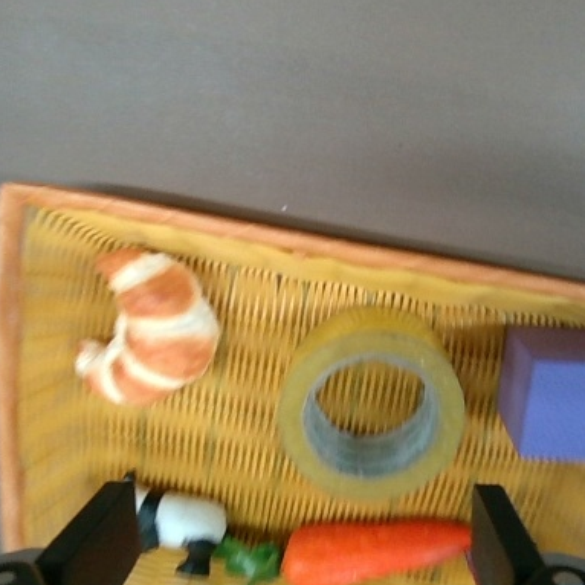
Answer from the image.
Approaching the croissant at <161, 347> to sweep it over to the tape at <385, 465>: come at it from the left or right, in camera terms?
Left
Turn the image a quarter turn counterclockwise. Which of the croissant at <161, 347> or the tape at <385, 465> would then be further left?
The croissant
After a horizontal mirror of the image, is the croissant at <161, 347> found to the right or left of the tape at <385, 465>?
Right
